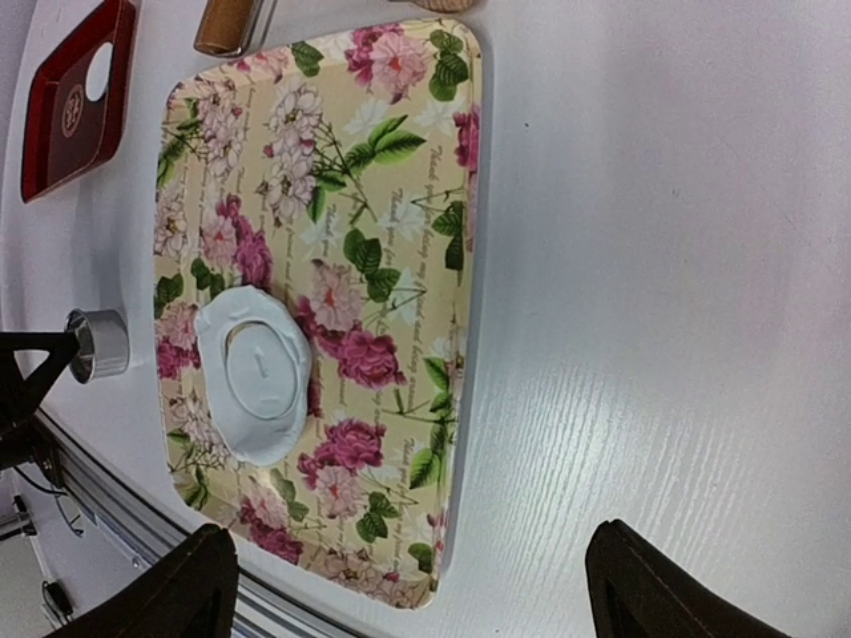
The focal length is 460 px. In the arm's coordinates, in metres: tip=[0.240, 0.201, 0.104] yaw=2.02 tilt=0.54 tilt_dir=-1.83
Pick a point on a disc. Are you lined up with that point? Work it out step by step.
Disc: at (267, 379)
Going straight down, the gripper lands at: (525, 409)
Error right in the image ≈ -0.136 m
Error up in the image ≈ 0.002 m
Image right, in the arm's axes = (cos(yaw), sin(yaw)) = (cos(2.02), sin(2.02)) = (-0.434, 0.901)
Image up, in the arm's axes = (-sin(yaw), cos(yaw)) = (-0.901, -0.434)
Move = error right × image right + error up × image up = -0.136 × (-0.434, 0.901) + 0.002 × (-0.901, -0.434) = (0.057, -0.123) m
Goal = tip + move = (0.240, 0.201) + (0.057, -0.123) = (0.297, 0.078) m
Length of the move = √(0.057² + (-0.123)²) = 0.136 m
Lined up (within 0.02 m)? 0.136 ≥ 0.02, so no
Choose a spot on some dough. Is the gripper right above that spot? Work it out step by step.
Dough: at (222, 317)
Going straight down, the gripper lands at: (525, 409)
Error right in the image ≈ -0.174 m
Error up in the image ≈ 0.034 m
Image right, in the arm's axes = (cos(yaw), sin(yaw)) = (cos(2.02), sin(2.02)) = (-0.434, 0.901)
Image up, in the arm's axes = (-sin(yaw), cos(yaw)) = (-0.901, -0.434)
Move = error right × image right + error up × image up = -0.174 × (-0.434, 0.901) + 0.034 × (-0.901, -0.434) = (0.045, -0.172) m
Goal = tip + move = (0.240, 0.201) + (0.045, -0.172) = (0.285, 0.029) m
Length of the move = √(0.045² + (-0.172)²) = 0.178 m
Lined up (within 0.02 m)? 0.178 ≥ 0.02, so no
